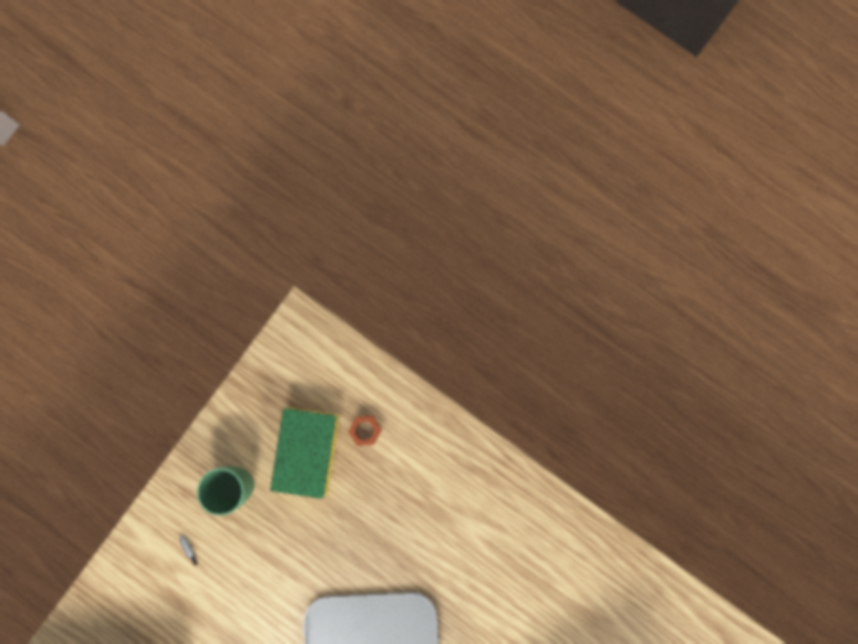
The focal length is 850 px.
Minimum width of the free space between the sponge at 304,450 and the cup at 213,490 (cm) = 2.1
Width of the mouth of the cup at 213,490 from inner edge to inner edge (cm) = 4.6
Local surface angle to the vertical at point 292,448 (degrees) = 90
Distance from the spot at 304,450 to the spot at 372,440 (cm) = 7.6
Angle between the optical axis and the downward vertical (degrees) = 5
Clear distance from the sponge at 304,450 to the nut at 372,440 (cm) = 1.3
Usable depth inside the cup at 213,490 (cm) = 6.9
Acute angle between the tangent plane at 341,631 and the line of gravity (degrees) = 90
